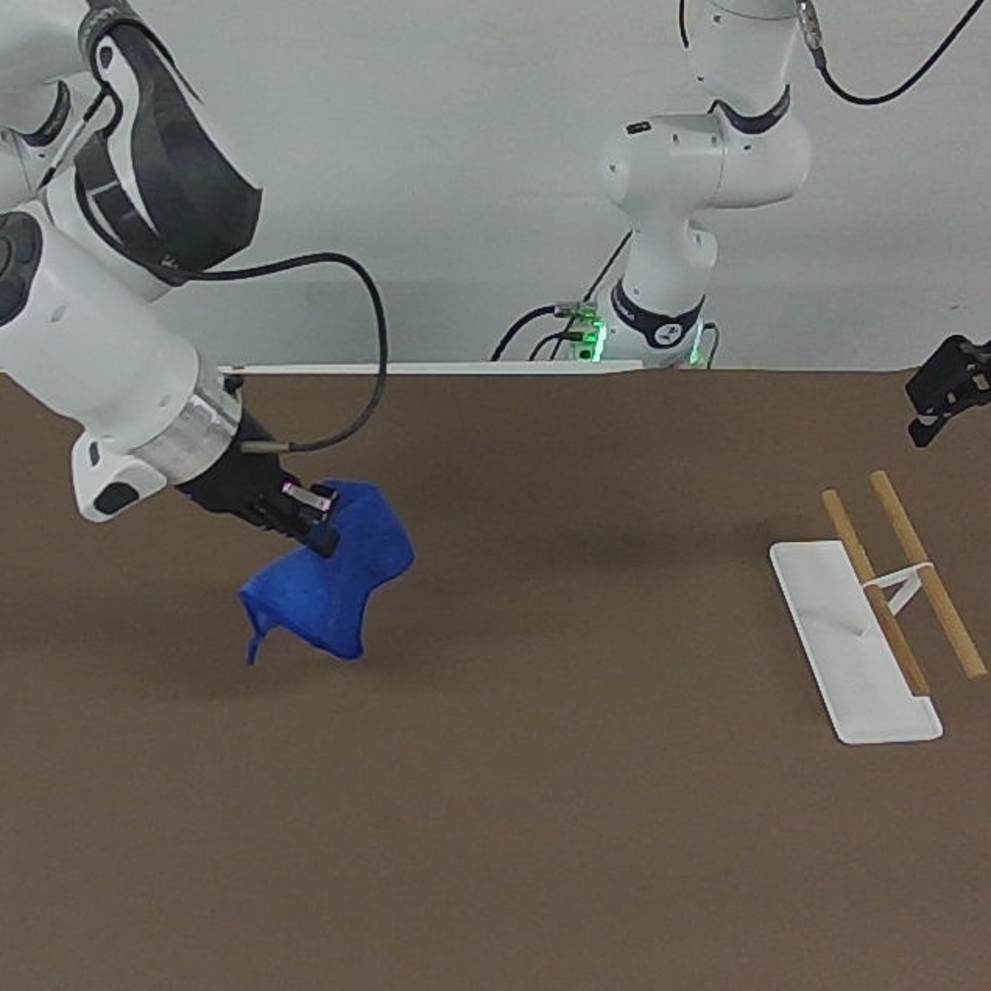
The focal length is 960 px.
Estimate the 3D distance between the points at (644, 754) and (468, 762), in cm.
17.5
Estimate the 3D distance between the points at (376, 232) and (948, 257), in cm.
113.6
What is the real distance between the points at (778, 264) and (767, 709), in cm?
126.1
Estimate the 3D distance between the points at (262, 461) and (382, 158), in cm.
121.0
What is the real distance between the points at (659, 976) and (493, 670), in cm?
32.1
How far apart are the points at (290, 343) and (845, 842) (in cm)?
146.1
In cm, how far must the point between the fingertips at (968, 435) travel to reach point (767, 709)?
33.0
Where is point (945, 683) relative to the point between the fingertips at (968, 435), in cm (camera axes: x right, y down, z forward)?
11.3, 22.9, 21.8
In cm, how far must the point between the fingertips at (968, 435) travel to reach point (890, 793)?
36.0
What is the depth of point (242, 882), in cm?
86.2
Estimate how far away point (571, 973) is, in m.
0.823
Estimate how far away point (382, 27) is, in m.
1.501
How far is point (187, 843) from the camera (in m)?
0.881
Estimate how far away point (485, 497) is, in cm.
113.0
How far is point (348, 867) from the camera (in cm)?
87.3
